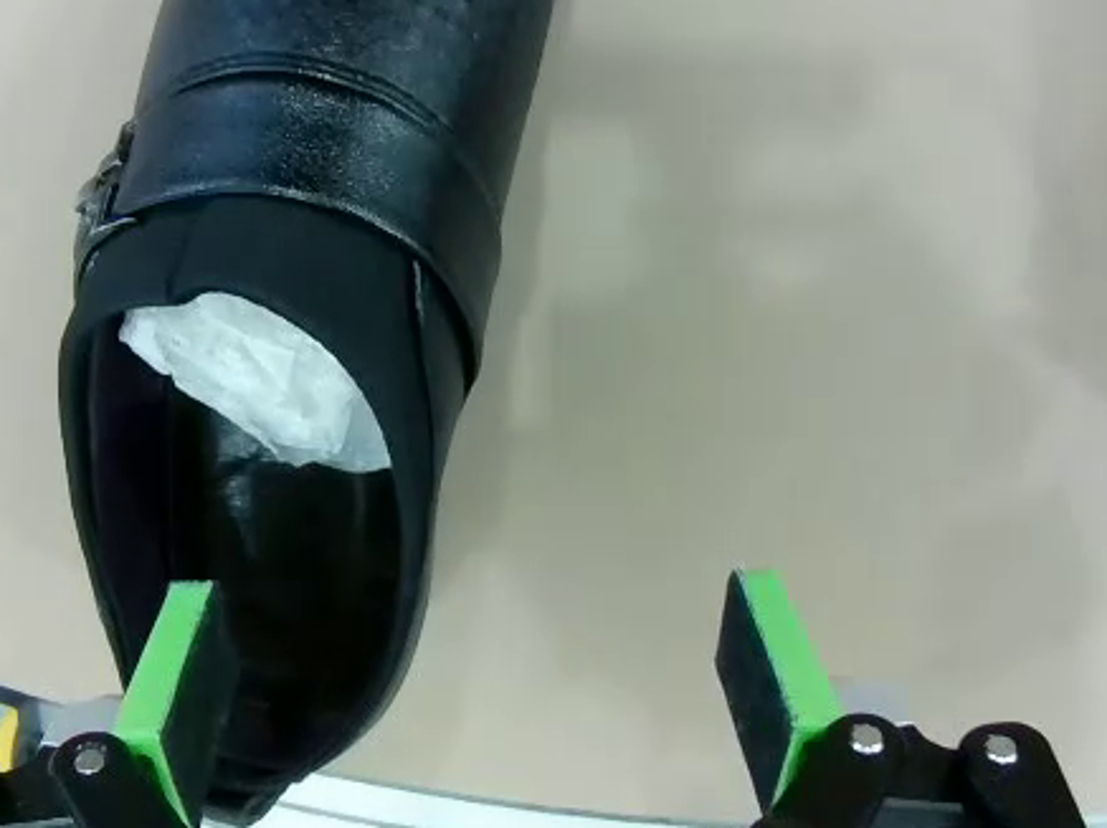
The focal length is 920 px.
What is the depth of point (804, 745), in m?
0.093
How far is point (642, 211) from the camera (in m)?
0.217
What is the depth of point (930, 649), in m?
0.235
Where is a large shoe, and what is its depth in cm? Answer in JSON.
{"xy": [307, 165], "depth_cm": 13.8}
